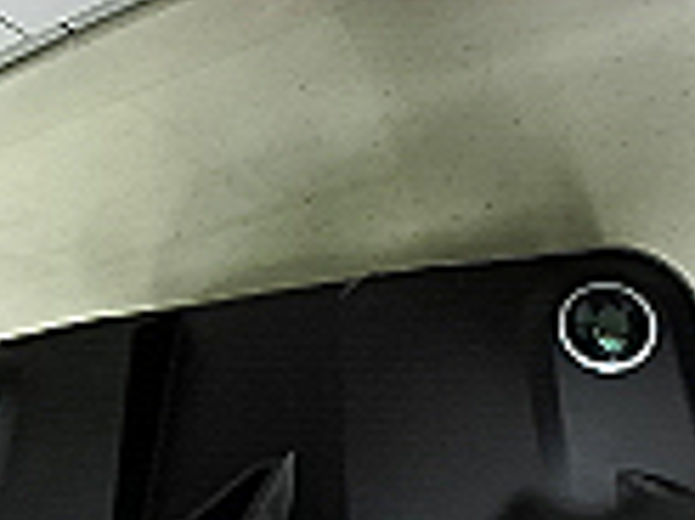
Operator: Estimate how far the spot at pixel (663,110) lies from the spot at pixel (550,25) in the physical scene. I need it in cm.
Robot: About 18.2 centimetres
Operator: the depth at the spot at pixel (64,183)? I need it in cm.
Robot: About 92.1 centimetres
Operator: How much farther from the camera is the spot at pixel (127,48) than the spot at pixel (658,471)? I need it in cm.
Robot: About 65.5 centimetres
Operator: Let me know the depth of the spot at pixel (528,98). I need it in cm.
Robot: About 63.6 centimetres
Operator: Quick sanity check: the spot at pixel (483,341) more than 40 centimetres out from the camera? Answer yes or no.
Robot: No
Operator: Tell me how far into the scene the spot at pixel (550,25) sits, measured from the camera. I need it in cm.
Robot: About 64.3 centimetres
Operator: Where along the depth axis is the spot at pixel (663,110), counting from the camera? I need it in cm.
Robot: About 57.1 centimetres
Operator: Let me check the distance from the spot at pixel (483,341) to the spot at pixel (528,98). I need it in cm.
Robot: About 43.2 centimetres
